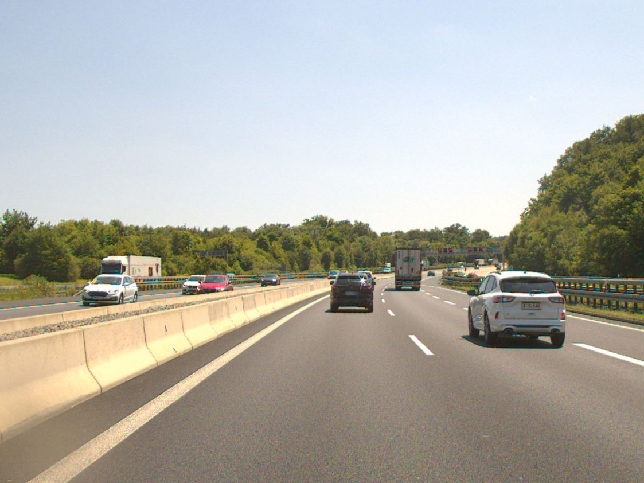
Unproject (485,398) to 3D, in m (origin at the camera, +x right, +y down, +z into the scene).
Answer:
(2.07, 1.90, 11.60)

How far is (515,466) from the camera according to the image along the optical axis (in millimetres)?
7460

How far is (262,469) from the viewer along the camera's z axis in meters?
7.31

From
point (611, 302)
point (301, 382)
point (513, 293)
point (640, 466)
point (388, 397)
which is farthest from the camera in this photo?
point (611, 302)

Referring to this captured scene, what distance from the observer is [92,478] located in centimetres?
696

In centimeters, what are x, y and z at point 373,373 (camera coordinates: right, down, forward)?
(81, 198, 1450)

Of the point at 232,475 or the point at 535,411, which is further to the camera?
the point at 535,411

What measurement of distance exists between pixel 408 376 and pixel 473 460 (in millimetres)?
6808

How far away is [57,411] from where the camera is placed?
32.8ft

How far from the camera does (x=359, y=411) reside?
10.6 meters

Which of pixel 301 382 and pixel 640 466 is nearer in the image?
pixel 640 466

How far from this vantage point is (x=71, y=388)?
1076 cm

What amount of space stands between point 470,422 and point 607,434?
1.41 m

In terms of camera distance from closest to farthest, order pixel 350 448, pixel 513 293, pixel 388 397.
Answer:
pixel 350 448 < pixel 388 397 < pixel 513 293

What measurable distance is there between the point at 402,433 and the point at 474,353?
9806 mm

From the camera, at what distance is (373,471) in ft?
23.6

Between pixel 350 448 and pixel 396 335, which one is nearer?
pixel 350 448

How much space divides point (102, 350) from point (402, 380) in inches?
169

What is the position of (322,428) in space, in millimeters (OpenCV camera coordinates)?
(6, 1775, 9203)

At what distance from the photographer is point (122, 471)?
7.30 meters

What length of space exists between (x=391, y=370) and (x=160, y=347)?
159 inches

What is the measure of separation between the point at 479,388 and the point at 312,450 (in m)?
5.15

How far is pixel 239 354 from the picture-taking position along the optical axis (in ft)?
58.9
